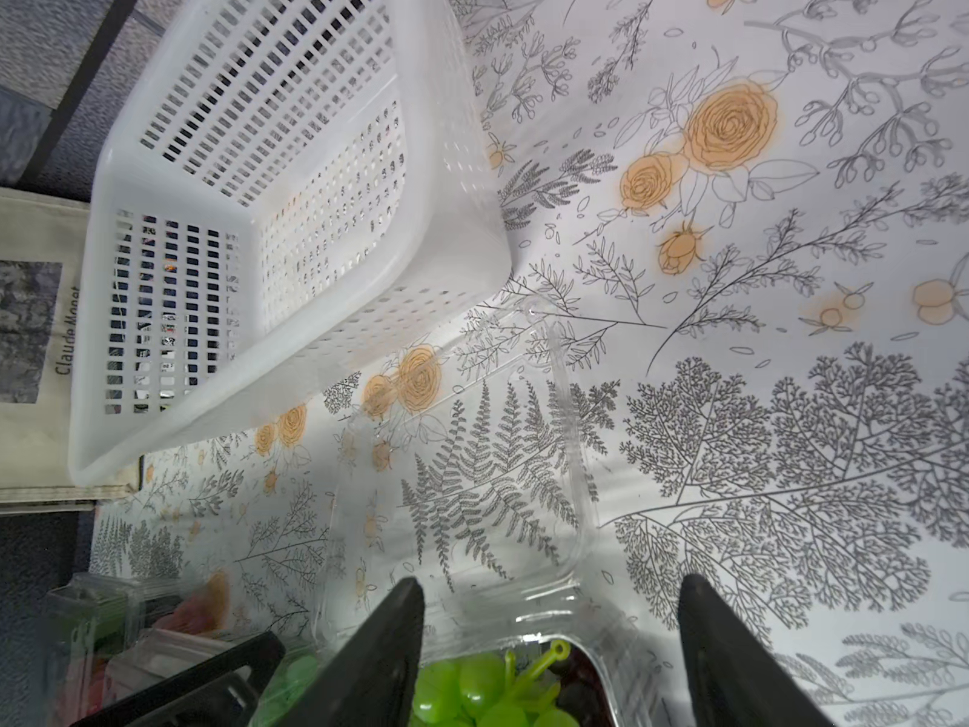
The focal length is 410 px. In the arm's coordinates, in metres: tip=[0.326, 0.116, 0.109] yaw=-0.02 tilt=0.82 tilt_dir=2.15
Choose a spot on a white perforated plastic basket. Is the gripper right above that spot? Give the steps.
White perforated plastic basket: at (295, 228)
Spot straight below the gripper: (662, 530)
Offset right in the image: about -0.311 m
Offset up in the image: about 0.209 m
Image right, in the arm's axes = (cos(yaw), sin(yaw)) = (cos(-0.02), sin(-0.02)) = (1.000, -0.020)
Image up, in the arm's axes = (-sin(yaw), cos(yaw)) = (0.020, 1.000)
Move = offset right * image right + offset up * image up = -0.311 * (1.000, -0.020) + 0.209 * (0.020, 1.000) = (-0.307, 0.215) m
Goal = tip + move = (0.326, 0.116) + (-0.307, 0.215) = (0.019, 0.331) m
Distance to move = sqrt((-0.307)^2 + 0.215^2) = 0.375 m
Lined up (within 0.02 m)? 0.375 >= 0.02, so no
